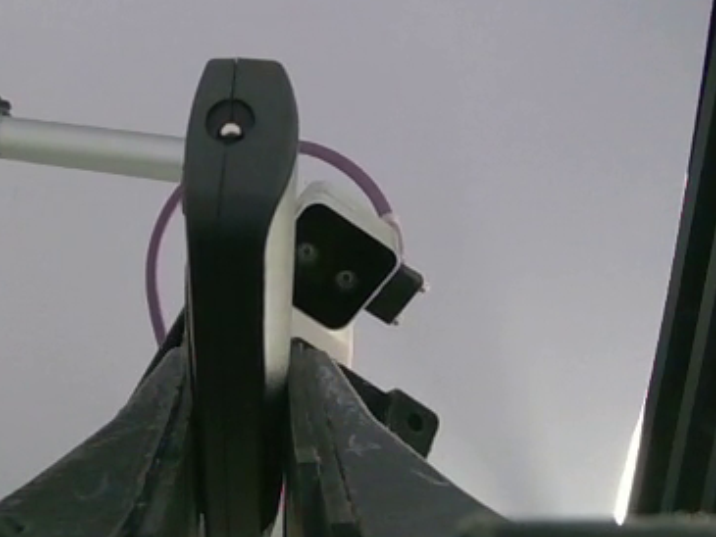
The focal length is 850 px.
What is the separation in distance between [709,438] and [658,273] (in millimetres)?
2052

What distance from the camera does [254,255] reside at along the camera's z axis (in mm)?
96

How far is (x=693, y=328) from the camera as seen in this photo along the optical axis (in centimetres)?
281.3

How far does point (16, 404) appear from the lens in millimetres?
835

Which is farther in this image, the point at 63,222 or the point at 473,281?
the point at 473,281

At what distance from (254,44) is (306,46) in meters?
0.054

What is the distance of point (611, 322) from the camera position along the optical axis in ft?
3.352

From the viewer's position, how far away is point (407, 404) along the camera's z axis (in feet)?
0.991

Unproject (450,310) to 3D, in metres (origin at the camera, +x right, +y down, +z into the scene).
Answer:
(0.099, 0.047, 0.958)

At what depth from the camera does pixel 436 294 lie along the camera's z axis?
94.8 cm

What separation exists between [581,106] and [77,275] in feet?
1.866

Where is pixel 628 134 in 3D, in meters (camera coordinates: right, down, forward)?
(0.297, -0.150, 0.973)

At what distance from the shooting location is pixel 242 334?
0.333 feet

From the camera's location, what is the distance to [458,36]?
2.918ft

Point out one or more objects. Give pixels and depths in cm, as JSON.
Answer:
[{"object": "remote control", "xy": [238, 230], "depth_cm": 9.5}]

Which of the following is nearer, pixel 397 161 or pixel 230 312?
pixel 230 312

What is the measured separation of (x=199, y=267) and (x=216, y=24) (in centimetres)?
76.7

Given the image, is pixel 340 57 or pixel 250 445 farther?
pixel 340 57
